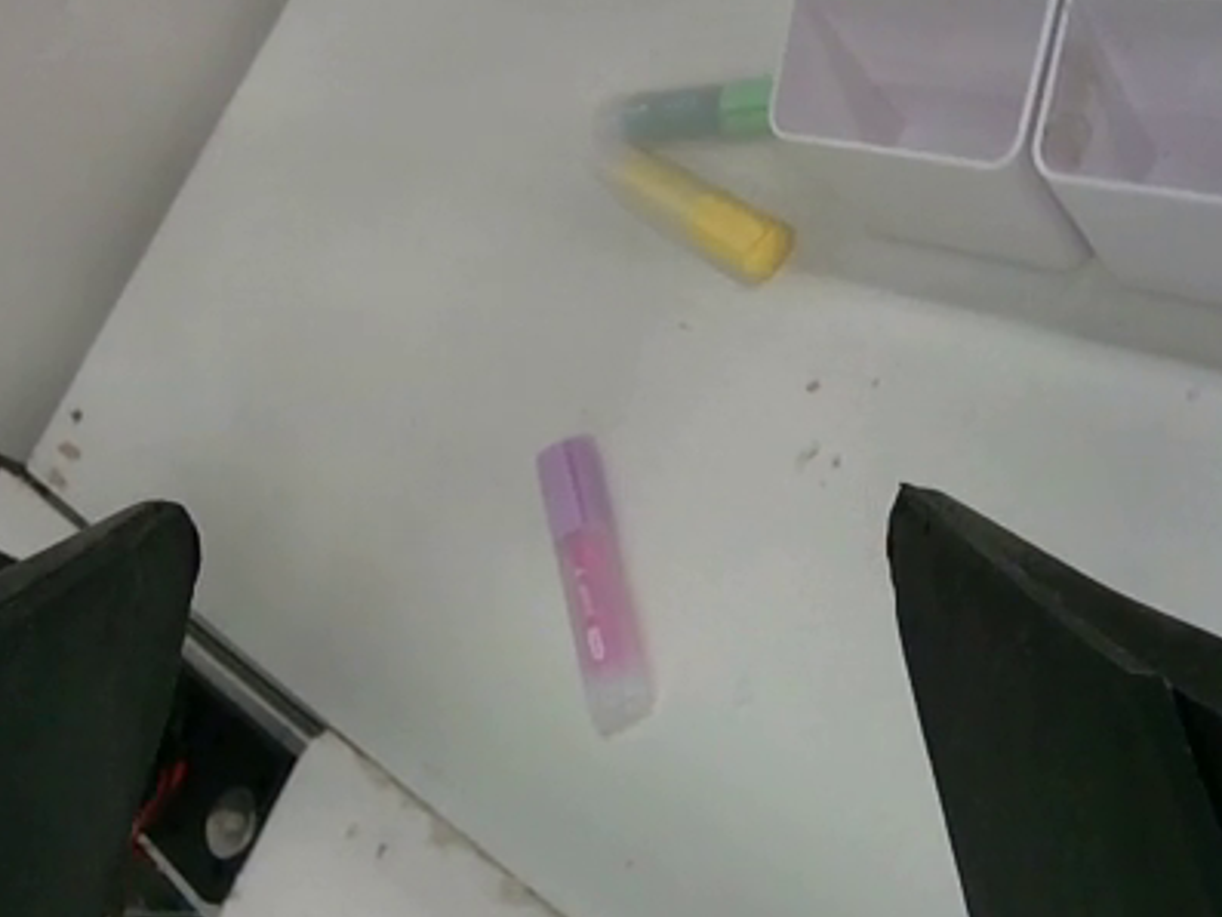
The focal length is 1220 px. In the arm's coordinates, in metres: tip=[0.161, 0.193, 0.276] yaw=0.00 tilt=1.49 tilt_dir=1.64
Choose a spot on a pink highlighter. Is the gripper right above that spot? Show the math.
Pink highlighter: at (614, 663)
Where the gripper would land: (1137, 868)
Offset right in the picture ≈ -0.156 m
Offset up in the picture ≈ 0.086 m
Picture right, in the arm's axes = (cos(yaw), sin(yaw)) = (cos(0.00), sin(0.00)) = (1.000, 0.000)
Picture up, in the arm's axes = (-sin(yaw), cos(yaw)) = (0.000, 1.000)
Move = offset right × picture right + offset up × picture up = -0.156 × (1.000, 0.000) + 0.086 × (0.000, 1.000) = (-0.156, 0.086) m
Target = tip + move = (0.161, 0.193) + (-0.156, 0.086) = (0.005, 0.279) m
Distance to move = √((-0.156)² + 0.086²) = 0.178 m
Lined up (within 0.02 m)? 0.178 ≥ 0.02, so no
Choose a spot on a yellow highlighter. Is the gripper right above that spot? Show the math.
Yellow highlighter: at (731, 232)
Where the gripper would land: (1137, 868)
Offset right in the picture ≈ -0.088 m
Offset up in the picture ≈ 0.244 m
Picture right, in the arm's axes = (cos(yaw), sin(yaw)) = (cos(0.00), sin(0.00)) = (1.000, 0.000)
Picture up, in the arm's axes = (-sin(yaw), cos(yaw)) = (0.000, 1.000)
Move = offset right × picture right + offset up × picture up = -0.088 × (1.000, 0.000) + 0.244 × (0.000, 1.000) = (-0.088, 0.244) m
Target = tip + move = (0.161, 0.193) + (-0.088, 0.244) = (0.073, 0.437) m
Distance to move = √((-0.088)² + 0.244²) = 0.259 m
Lined up (within 0.02 m)? 0.259 ≥ 0.02, so no
